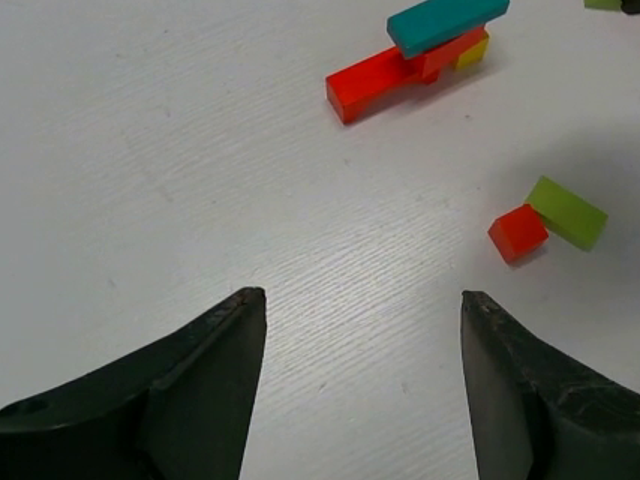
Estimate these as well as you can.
Prompt: If the image were rotated by 180 degrees, would the lime green bar at (x=570, y=216) lie to the right or left of the teal bar at (x=433, y=21)?
Response: Left.

Prompt: If something were placed exactly halfway between the teal bar at (x=433, y=21) and the lime green bar at (x=570, y=216), would it appear to the left of the teal bar at (x=433, y=21)?
Response: No.

Prompt: After a quarter turn clockwise of the image, which of the orange-red cube at (x=517, y=231) or the yellow block at (x=477, y=51) lies closer to the left edge?
Response: The orange-red cube.

